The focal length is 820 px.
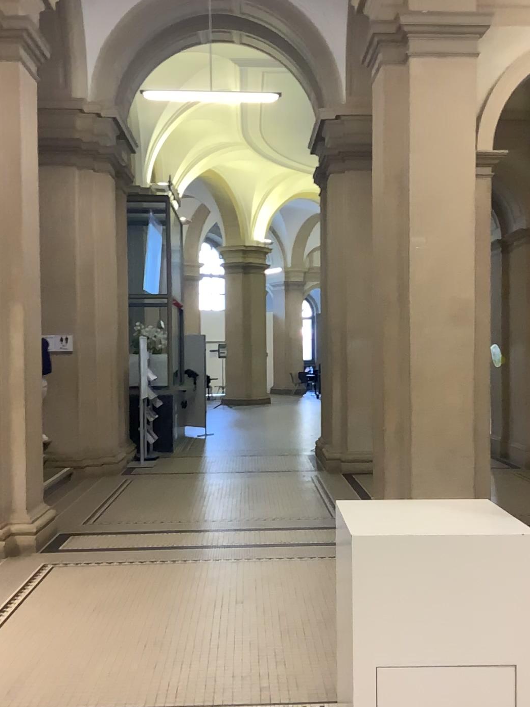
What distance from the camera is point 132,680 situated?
3892 mm

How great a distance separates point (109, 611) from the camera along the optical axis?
4765 mm

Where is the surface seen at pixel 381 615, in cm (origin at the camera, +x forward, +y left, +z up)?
(256, -37, -83)

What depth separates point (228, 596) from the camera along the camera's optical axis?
4962 mm

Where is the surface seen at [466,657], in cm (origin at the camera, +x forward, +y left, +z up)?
(256, -64, -97)

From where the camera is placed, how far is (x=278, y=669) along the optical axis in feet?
13.0

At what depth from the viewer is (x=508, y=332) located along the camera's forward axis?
330 centimetres

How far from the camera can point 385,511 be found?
108 inches

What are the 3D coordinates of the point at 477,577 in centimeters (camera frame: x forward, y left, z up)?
(256, -67, -71)

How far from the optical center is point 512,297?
3.26m

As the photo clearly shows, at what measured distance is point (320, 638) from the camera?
14.2ft

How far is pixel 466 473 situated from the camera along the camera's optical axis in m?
3.16
